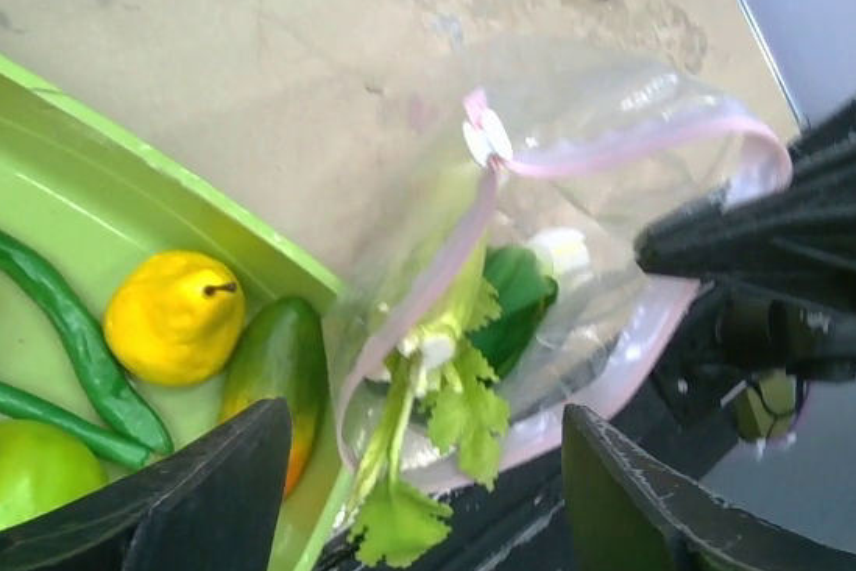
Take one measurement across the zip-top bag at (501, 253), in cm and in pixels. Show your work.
Physical size ~ 17.5 cm
Opposite edges: (348, 464), (643, 59)
Size in the image = sqrt((643 - 348)**2 + (464 - 59)**2) = 501 px
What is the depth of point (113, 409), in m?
0.37
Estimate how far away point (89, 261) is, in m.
0.39
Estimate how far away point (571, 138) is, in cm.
20.6
